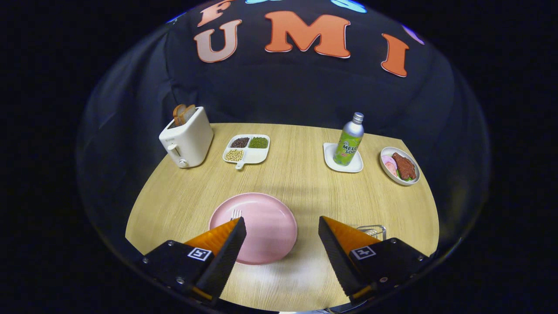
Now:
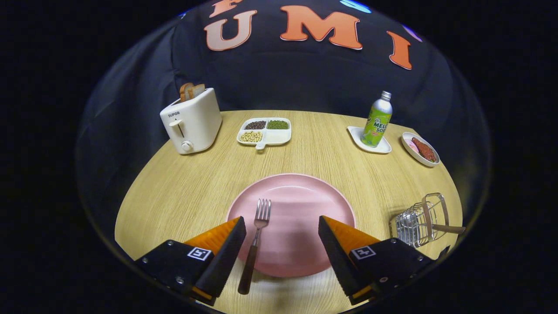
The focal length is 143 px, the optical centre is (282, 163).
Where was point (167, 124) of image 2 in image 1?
[165, 146]
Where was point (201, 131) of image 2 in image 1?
[194, 151]
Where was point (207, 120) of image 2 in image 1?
[198, 142]
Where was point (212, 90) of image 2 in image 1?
[201, 109]
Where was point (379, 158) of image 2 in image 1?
[346, 177]
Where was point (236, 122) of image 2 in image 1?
[225, 137]
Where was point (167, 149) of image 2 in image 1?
[169, 160]
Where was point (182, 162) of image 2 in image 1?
[181, 174]
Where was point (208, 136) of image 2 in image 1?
[200, 155]
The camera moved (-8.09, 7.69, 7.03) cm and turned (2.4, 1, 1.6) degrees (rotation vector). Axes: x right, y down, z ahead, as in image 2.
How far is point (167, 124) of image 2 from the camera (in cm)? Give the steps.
Match in image 1: (165, 146)
Lens distortion: too large to triangulate
Depth: about 26.0 cm
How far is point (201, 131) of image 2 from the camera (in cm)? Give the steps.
Match in image 1: (194, 151)
Lens distortion: too large to triangulate
Depth: about 32.1 cm
